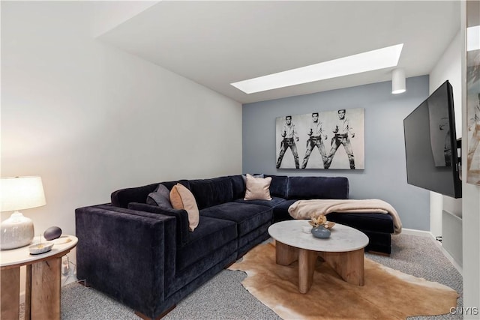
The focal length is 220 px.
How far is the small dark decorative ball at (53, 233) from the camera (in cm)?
157.0
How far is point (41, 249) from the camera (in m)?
1.408
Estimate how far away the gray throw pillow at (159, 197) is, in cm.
211.3
